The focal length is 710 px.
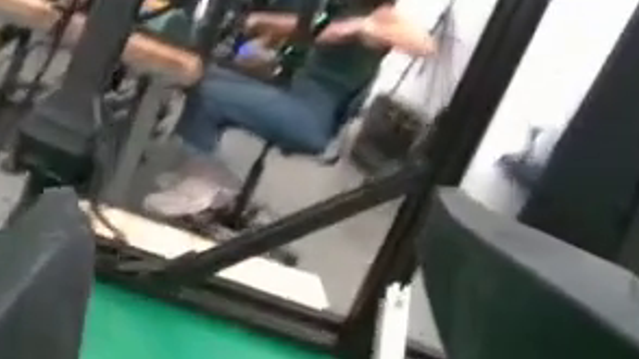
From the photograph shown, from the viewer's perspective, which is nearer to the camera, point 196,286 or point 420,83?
point 196,286

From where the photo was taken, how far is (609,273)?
8.4 centimetres

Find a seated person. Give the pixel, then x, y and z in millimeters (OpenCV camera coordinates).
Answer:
(324,53), at (11, -433, 2418)

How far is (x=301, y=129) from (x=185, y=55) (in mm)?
590

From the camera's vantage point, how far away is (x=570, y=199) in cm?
336.8

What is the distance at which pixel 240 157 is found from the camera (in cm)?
330.4

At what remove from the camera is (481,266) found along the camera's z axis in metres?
0.092

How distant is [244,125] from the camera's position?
2.484m

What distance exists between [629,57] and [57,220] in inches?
136.40

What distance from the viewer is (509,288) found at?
0.087m

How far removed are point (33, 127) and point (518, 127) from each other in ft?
12.311

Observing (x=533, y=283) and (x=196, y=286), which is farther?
(x=196, y=286)

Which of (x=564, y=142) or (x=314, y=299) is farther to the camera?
(x=564, y=142)

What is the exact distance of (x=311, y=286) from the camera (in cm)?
91.2

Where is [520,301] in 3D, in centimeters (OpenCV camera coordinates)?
(2.2, 1.3, 8.5)

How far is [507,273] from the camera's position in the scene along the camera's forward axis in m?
0.087

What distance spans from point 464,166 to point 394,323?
0.173 metres

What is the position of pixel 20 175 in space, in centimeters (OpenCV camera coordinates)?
(-34.2, -0.3, 76.6)
